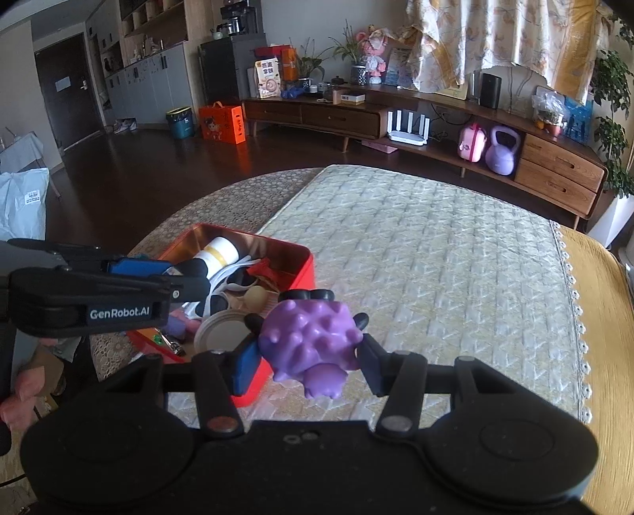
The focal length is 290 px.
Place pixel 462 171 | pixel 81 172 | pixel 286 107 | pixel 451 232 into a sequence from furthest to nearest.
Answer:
pixel 81 172 → pixel 286 107 → pixel 462 171 → pixel 451 232

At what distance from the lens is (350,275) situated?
0.389m

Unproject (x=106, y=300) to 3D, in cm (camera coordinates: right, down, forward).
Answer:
(-8.9, 1.3, 10.6)

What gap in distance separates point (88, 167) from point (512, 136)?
149.87 inches

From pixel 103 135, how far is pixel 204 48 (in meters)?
3.028

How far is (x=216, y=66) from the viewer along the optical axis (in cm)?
193.0

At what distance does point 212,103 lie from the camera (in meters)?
2.229

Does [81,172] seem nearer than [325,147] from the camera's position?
No

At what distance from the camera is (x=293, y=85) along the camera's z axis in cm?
194.9

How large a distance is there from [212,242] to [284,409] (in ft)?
0.755

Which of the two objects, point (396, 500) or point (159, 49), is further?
point (159, 49)

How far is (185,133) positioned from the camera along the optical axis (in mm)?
2470

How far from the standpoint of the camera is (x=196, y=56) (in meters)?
2.071

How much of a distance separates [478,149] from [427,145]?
1.156 ft

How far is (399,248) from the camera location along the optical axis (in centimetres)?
42.4

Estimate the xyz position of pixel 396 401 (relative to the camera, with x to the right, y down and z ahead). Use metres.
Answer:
(0.021, 0.032, 0.065)

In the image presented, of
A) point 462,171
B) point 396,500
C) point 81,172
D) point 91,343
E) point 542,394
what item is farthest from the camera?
point 81,172

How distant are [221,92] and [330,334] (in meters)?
2.615

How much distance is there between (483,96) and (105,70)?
5.020m

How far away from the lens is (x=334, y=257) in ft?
1.363

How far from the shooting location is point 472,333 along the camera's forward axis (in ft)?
1.012

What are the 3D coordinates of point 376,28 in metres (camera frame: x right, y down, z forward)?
(0.419, -1.554, 1.392)

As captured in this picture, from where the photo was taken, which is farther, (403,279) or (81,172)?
(81,172)
